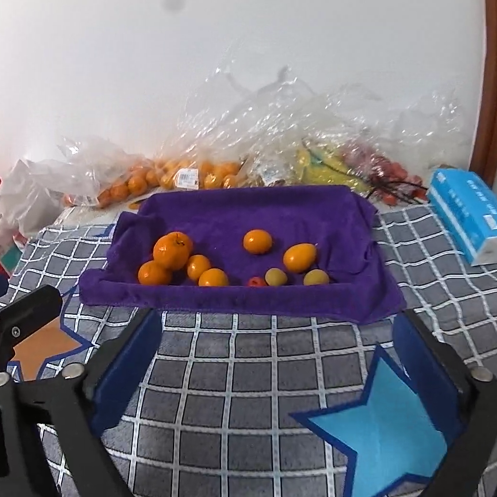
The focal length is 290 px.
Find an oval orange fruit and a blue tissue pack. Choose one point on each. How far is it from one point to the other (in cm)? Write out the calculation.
Oval orange fruit: at (299, 257), depth: about 34.5 cm
Blue tissue pack: at (477, 210), depth: about 33.0 cm
Gap in the image plane: about 25.2 cm
Depth gap = 34.5 - 33.0 = 1.5 cm
Straight-line distance = sqrt(gap in the image plane^2 + depth gap^2) = sqrt(25.2^2 + 1.5^2) = 25.2 cm
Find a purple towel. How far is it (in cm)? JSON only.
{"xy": [243, 210], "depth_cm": 46.6}
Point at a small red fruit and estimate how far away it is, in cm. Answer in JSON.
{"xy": [256, 282], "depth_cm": 32.8}
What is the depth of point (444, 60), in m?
0.466
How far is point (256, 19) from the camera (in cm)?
43.9
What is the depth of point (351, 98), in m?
0.383
